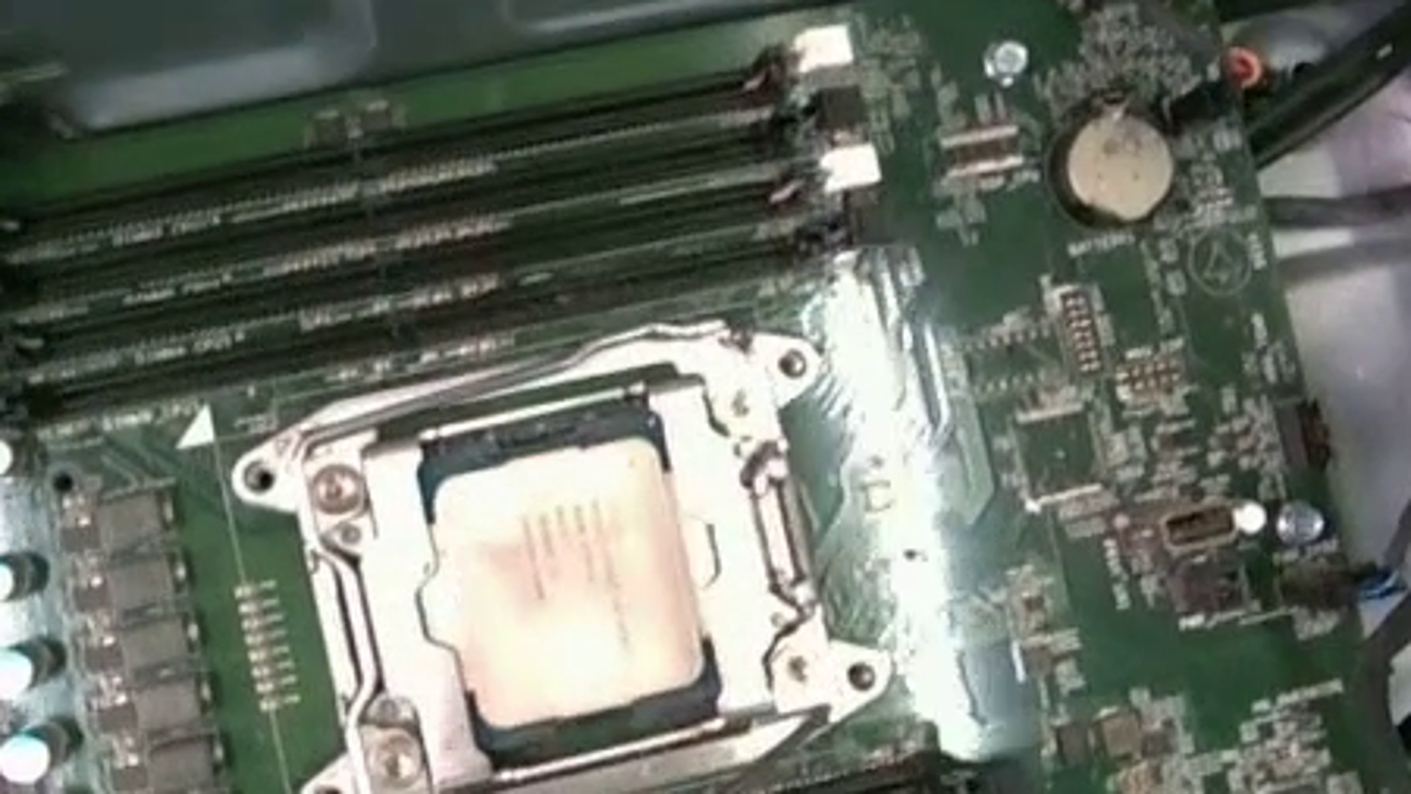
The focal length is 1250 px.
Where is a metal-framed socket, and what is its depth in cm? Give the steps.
Pixel: (384, 666)
Opposite edges: (324, 636), (800, 524)
Apparent size = sqrt((800 - 324)**2 + (636 - 524)**2) = 489 px
Actual size ~ 8.4 cm
Depth = focal length * actual size / apparent size = 1250 * 8.4 / 489 = 21.5 cm
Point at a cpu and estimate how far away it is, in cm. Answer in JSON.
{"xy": [559, 585], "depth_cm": 20.9}
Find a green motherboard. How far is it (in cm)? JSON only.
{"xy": [1070, 484], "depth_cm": 22.7}
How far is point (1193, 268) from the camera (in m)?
0.232
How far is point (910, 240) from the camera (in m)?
0.226
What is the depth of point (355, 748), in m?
0.208
